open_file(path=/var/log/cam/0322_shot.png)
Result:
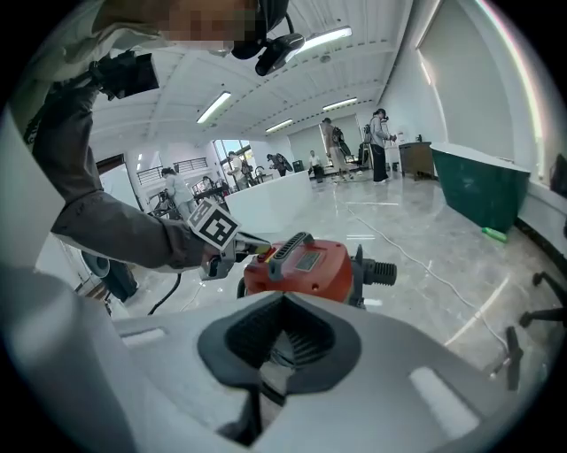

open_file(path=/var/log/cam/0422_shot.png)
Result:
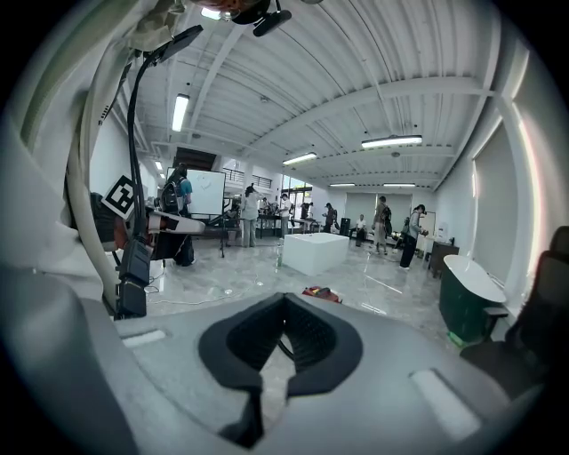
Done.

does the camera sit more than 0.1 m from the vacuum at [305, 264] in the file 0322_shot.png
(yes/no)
yes
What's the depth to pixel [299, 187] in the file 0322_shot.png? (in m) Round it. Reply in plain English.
Looks like 2.0 m.
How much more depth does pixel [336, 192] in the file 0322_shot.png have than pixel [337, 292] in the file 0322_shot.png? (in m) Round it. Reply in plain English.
Pixel [336, 192] in the file 0322_shot.png sits 2.4 m further back.
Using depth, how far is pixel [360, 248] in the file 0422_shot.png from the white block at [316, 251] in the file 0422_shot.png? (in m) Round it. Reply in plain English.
3.5 m or so.
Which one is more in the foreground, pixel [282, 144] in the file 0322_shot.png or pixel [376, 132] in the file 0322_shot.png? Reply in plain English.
Pixel [376, 132] in the file 0322_shot.png sits closer.
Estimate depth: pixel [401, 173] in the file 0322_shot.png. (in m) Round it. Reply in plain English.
It's about 2.9 m away.
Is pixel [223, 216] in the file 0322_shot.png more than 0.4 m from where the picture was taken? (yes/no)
no
